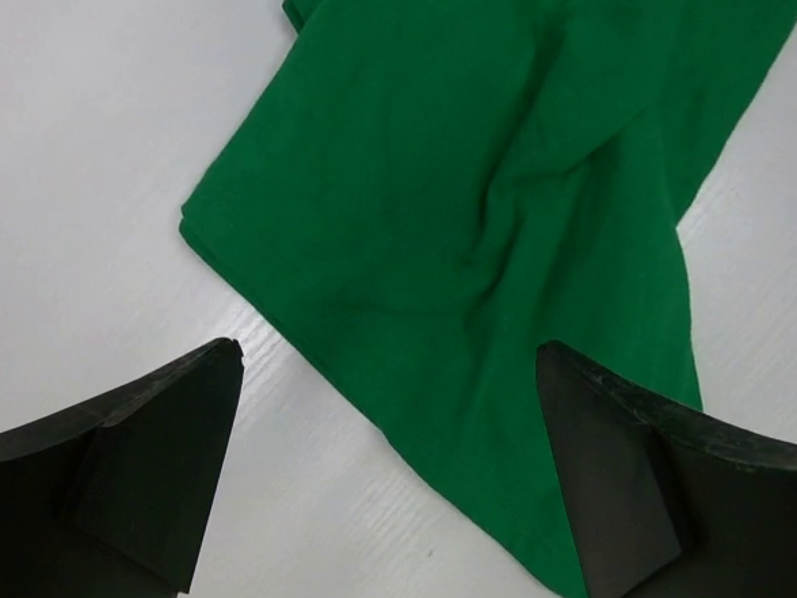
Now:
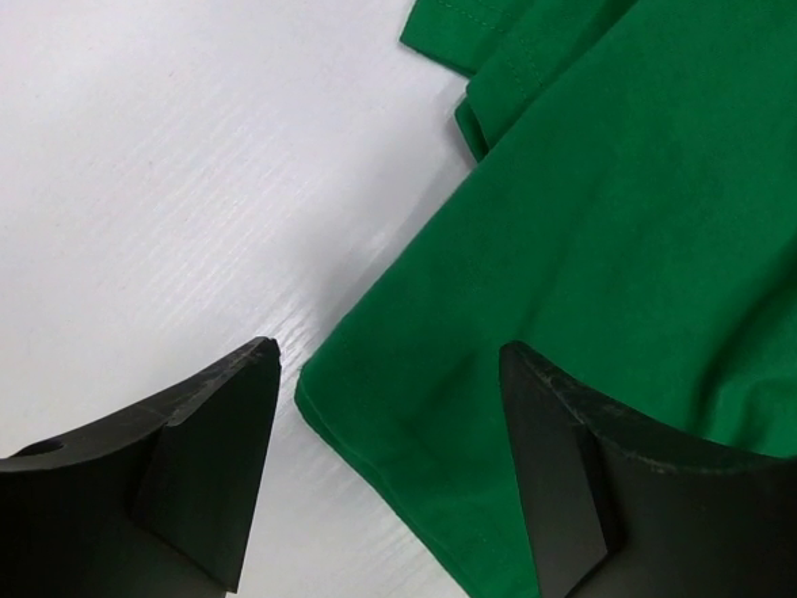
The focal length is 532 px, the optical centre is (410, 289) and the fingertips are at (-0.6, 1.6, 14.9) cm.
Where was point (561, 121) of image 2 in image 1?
out of view
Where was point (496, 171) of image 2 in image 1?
[311, 39]
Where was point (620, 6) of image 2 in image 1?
out of view
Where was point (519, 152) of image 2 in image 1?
[325, 23]
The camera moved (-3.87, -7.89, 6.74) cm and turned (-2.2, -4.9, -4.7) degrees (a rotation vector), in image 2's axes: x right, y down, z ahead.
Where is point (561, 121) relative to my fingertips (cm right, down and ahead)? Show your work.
Match in image 1: out of view, so can't triangulate
Estimated depth ≈ 16.1 cm
Right of the camera = (x − centre x) × depth / focal length = (561 − 410) × 16.1 / 532 = 4.6 cm
Down from the camera = (y − centre y) × depth / focal length = (121 − 289) × 16.1 / 532 = -5.1 cm
Offset = (right, down, depth) − fingertips = (4.6, -5.1, 16.1) − (-0.6, 1.6, 14.9) = (5.2, -6.7, 1.2) cm
Between the fingers? no
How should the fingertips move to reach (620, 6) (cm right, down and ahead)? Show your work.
Match in image 1: out of view, so can't triangulate
Estimated depth ≈ 16.4 cm
Right of the camera ≈ 6.5 cm
Down from the camera ≈ -8.9 cm
Offset = (right, down, depth) − fingertips = (6.5, -8.9, 16.4) − (-0.6, 1.6, 14.9) = (7.1, -10.5, 1.5) cm
Between the fingers? no
